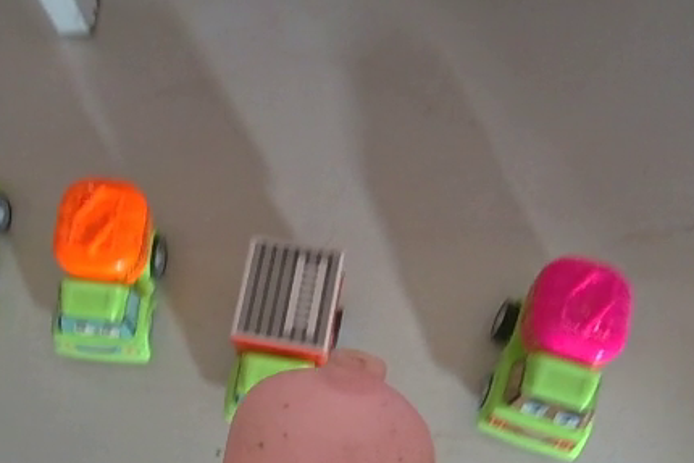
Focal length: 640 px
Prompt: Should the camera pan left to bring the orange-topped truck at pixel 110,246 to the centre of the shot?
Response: Yes

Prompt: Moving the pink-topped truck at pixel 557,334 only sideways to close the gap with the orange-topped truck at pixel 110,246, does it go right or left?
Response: Left

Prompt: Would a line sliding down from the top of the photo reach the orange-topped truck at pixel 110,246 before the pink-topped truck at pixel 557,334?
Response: Yes

